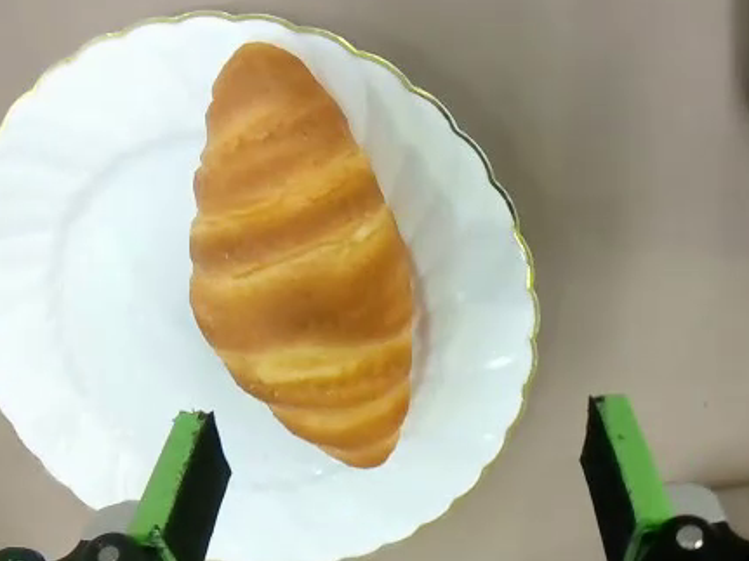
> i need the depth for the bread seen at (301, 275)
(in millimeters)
Maybe 171 mm.
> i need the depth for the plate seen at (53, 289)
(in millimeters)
Maybe 224 mm.
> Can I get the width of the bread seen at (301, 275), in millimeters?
Approximately 67 mm.
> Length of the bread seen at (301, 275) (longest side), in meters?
That's around 0.119 m.
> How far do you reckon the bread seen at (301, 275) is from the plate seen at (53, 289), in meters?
I get 0.120 m.
